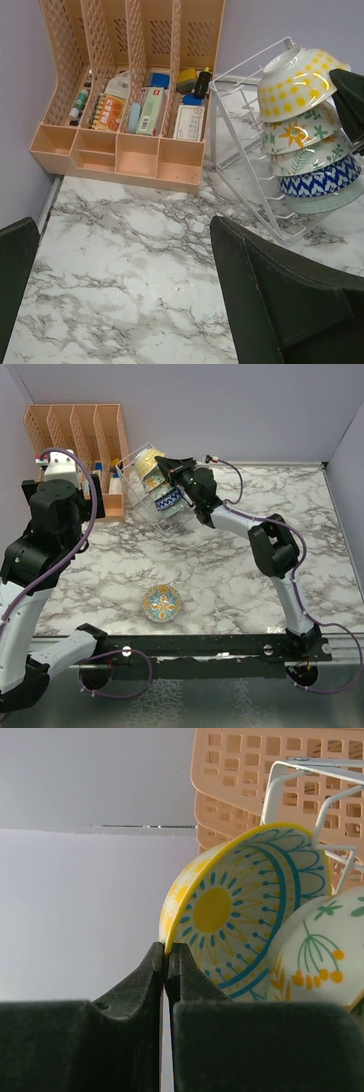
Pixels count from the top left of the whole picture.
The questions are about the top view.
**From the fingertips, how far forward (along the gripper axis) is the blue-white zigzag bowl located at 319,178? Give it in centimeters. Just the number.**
19.1

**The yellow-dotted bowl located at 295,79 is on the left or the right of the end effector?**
right

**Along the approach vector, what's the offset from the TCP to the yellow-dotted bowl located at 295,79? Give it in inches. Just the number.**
10.0

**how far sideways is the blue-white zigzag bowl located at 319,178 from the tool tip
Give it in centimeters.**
right by 26.4

